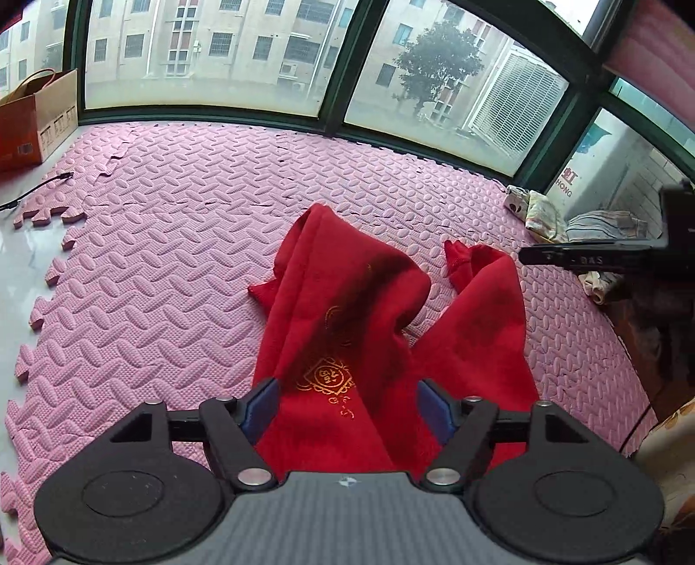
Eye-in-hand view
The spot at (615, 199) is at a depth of 86 centimeters.
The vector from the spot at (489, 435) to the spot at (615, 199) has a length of 133 centimeters.
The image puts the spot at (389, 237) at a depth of 43 centimeters.
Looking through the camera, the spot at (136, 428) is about 8 centimeters away.
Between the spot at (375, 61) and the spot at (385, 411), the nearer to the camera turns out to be the spot at (385, 411).
